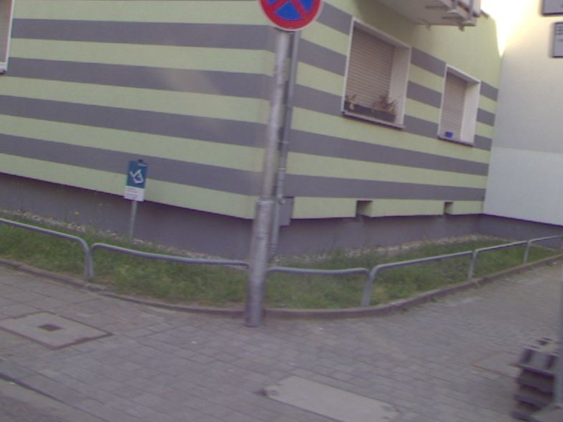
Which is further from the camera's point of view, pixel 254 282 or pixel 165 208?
pixel 165 208

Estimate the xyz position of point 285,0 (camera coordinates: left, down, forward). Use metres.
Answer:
(-0.03, -1.72, 5.93)

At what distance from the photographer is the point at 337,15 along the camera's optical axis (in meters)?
9.56

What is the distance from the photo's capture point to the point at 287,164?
29.0 ft

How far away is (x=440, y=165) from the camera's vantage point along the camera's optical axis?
13521mm

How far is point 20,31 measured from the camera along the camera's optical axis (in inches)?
425

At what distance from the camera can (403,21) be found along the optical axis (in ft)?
37.1

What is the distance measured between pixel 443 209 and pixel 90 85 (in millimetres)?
7345

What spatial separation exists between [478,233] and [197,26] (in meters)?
9.95

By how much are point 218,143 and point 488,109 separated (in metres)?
8.91

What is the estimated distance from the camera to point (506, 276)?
10.8m

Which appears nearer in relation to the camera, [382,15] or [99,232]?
[99,232]

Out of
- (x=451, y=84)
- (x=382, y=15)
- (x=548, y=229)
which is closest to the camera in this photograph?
(x=382, y=15)

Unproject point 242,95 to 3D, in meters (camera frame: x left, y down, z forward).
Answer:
(0.46, -1.34, 8.52)

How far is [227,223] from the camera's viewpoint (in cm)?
888

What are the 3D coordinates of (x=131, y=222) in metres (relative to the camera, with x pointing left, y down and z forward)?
(2.00, 0.13, 9.80)

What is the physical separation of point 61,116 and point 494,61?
9712 millimetres

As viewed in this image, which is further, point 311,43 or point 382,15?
point 382,15

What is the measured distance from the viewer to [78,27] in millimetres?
10123

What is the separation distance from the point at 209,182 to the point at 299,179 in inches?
47.8

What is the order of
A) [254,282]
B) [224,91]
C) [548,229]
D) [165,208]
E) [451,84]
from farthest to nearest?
[548,229] > [451,84] > [165,208] > [224,91] > [254,282]

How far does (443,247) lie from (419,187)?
1151mm

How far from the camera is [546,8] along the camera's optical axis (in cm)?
438
